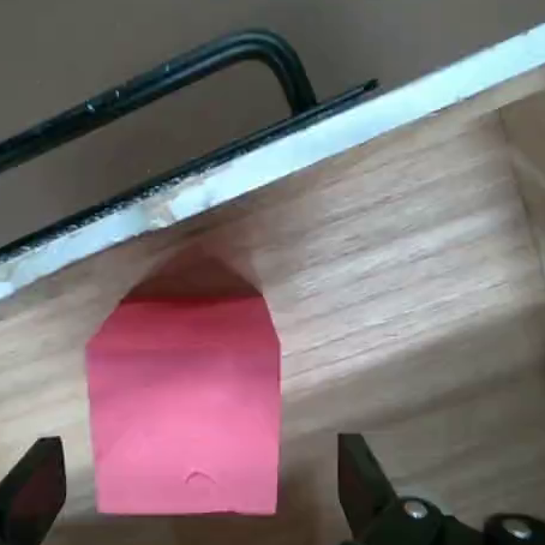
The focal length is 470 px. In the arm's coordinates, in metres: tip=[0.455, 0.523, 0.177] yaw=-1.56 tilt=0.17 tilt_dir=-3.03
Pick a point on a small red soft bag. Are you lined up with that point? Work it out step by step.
Small red soft bag: at (186, 406)
Going straight down, the gripper lands at: (205, 437)
Offset right in the image ≈ -0.005 m
Offset up in the image ≈ 0.019 m
Image right, in the arm's axes = (cos(yaw), sin(yaw)) = (cos(-1.56), sin(-1.56)) = (0.011, -1.000)
Image up, in the arm's axes = (-sin(yaw), cos(yaw)) = (1.000, 0.011)
Move = offset right × image right + offset up × image up = -0.005 × (0.011, -1.000) + 0.019 × (1.000, 0.011) = (0.019, 0.005) m
Goal = tip + move = (0.455, 0.523) + (0.019, 0.005) = (0.474, 0.528) m
Length of the move = √(0.019² + 0.005²) = 0.01965 m
Lined up (within 0.02 m)? 0.01965 < 0.02, so yes
